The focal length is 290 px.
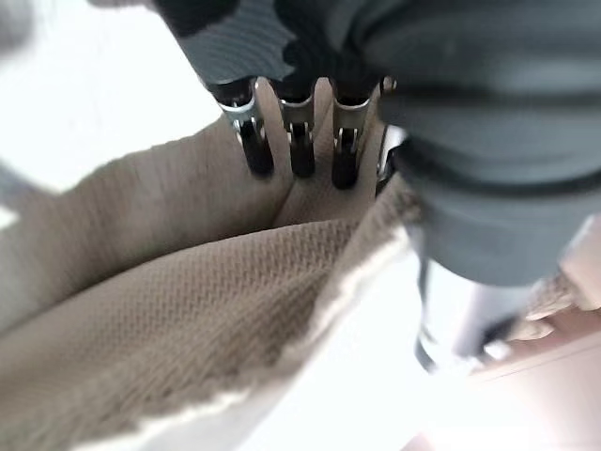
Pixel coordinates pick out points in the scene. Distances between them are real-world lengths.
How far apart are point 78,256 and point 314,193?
0.441ft

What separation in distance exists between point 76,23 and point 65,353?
0.160m

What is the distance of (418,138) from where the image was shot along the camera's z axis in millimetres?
56

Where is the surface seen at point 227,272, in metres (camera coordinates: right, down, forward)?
(-0.033, 0.012, 0.123)

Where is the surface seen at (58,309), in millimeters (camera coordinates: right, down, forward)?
(-124, 33, 148)

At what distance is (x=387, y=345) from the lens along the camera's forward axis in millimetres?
93

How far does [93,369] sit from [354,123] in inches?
5.87

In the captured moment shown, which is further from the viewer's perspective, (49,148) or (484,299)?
(49,148)

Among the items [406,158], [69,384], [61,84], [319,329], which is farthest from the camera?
[61,84]

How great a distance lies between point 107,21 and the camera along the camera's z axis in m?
0.149

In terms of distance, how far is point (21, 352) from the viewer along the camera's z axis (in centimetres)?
14.0

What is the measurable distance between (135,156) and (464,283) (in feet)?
0.554

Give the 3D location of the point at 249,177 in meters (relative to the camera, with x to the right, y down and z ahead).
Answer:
(-0.033, -0.038, 0.170)

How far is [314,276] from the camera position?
105 mm

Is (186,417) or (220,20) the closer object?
(220,20)

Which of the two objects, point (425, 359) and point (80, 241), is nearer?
point (425, 359)

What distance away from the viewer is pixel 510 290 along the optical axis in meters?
0.066

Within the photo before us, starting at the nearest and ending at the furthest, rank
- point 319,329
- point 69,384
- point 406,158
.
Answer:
1. point 406,158
2. point 319,329
3. point 69,384

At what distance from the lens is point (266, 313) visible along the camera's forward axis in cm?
10.0

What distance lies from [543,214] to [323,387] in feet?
0.247

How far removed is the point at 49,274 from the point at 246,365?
5.43 inches

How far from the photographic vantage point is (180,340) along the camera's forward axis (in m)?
0.107

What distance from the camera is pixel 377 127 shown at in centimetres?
17.2
